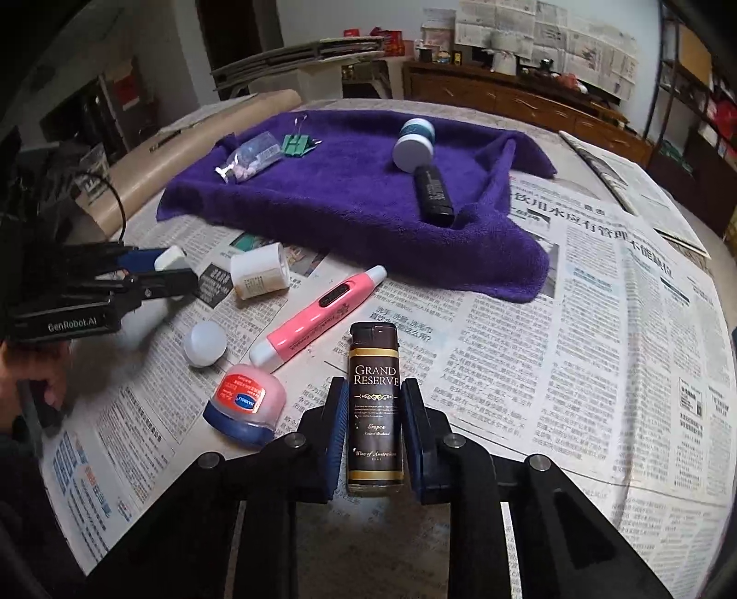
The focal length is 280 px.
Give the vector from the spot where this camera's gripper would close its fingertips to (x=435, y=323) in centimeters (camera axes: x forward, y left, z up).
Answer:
(2.2, -3.2, 3.2)

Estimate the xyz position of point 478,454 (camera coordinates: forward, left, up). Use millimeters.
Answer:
(67, -29, -38)

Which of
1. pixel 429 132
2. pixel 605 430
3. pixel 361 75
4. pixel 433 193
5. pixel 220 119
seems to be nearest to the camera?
pixel 605 430

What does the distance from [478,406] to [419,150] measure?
20.9cm

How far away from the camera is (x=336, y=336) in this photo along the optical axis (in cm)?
15.1

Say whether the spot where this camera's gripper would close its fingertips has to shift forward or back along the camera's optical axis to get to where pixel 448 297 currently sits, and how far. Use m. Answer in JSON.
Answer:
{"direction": "forward", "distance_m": 0.031}

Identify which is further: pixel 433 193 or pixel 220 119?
pixel 220 119

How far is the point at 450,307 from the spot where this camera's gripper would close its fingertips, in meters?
0.06

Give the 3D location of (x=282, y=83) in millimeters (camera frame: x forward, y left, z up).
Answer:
(1086, 491, 1237)

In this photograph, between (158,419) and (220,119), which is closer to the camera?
(158,419)

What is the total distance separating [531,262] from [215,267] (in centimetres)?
21.9

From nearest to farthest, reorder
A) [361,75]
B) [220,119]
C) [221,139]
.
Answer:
1. [221,139]
2. [220,119]
3. [361,75]

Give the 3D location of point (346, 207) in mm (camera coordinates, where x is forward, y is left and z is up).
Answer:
(156, 16, 62)

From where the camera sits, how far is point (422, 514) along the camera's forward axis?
97 mm

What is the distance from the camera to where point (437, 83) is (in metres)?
1.46

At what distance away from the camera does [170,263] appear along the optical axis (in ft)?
0.52

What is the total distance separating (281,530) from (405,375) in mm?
99

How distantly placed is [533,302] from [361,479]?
0.447 feet

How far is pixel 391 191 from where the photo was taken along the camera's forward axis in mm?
220

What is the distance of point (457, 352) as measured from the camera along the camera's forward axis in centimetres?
14.0

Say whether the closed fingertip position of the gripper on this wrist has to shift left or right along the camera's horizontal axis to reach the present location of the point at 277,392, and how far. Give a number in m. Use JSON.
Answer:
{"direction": "left", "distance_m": 0.045}

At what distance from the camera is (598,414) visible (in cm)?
10.9

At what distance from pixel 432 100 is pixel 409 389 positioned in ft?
7.17

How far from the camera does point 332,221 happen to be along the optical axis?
0.16 metres

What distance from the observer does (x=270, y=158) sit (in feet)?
0.87

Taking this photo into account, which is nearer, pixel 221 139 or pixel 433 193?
pixel 433 193

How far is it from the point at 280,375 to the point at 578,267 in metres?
0.21
